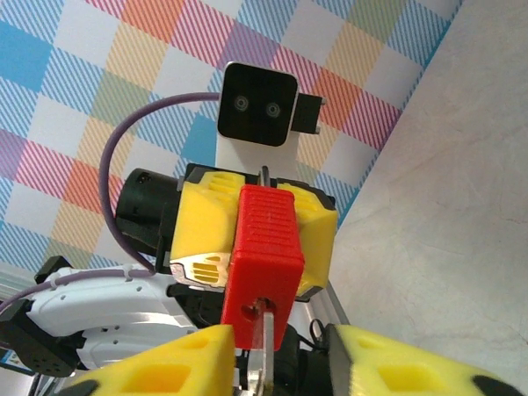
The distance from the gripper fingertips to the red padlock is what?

around 2.4 cm

